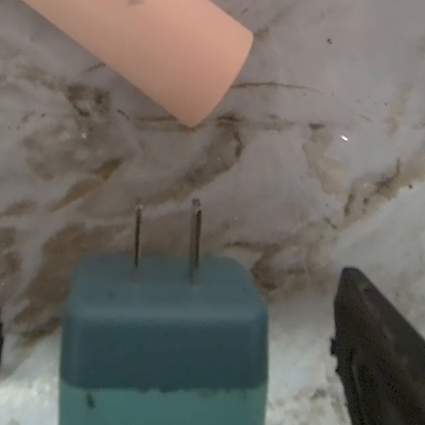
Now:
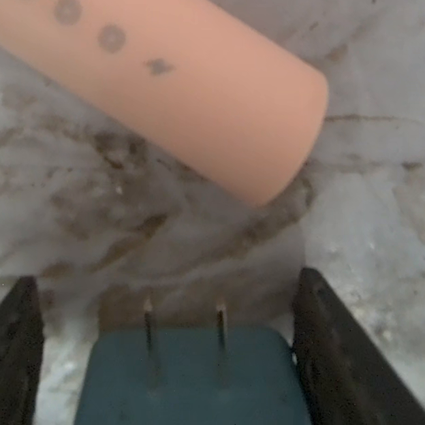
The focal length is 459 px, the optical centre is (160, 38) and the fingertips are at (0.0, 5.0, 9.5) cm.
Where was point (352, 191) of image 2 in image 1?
[272, 145]
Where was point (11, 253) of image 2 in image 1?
out of view
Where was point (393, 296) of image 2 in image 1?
[304, 239]
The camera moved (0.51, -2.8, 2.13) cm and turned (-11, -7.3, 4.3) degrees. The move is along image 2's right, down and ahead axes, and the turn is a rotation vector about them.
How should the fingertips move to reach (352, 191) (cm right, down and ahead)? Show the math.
Same point in image 1: (272, 145)
Lens distortion: small
Without the rotation = (272, 145) rotated by (11, 7.3, -4.3) degrees = (337, 46)
Parallax in y = 46 - 191 = -145 px
Pixels from centre = 46 - 38 = 8 px
Depth = (focal length · move down - pixels from centre · move ahead) / parallax = (459 · (-2.8) - 8 · 2.13) / (-145) = (-1285.2 - 17.04) / (-145) = -1302.24 / (-145) = 9.0 cm
Right of the camera ≈ 3.8 cm
Down from the camera ≈ 2.8 cm
Offset = (right, down, depth) - fingertips = (3.8, 2.8, 9.0) - (0.0, 5.0, 9.5) = (3.8, -2.2, -0.5) cm
Between the fingers? no
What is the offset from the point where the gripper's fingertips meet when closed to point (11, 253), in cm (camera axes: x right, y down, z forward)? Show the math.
Same point in image 1: out of view, so can't triangulate
Depth ≈ 9.8 cm
Right of the camera ≈ -3.2 cm
Down from the camera ≈ 4.3 cm
Offset = (right, down, depth) - fingertips = (-3.2, 4.3, 9.8) - (0.0, 5.0, 9.5) = (-3.2, -0.7, 0.3) cm
Between the fingers? maybe
